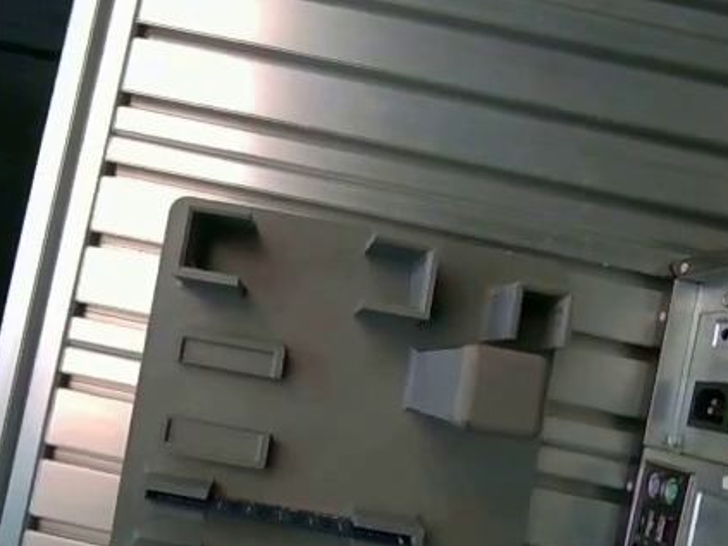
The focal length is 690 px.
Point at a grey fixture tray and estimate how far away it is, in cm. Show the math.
Location: (341, 390)
Edges: (138, 384), (536, 451)
Size in pixels = √((536 - 138)² + (451 - 384)²) = 404 px
Physical size ≈ 21.6 cm
Distance = focal length × physical size / size in pixels = 690 × 21.6 / 404 = 36.9 cm
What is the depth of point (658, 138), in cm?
37.8
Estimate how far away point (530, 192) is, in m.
0.375
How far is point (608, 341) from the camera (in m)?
0.375
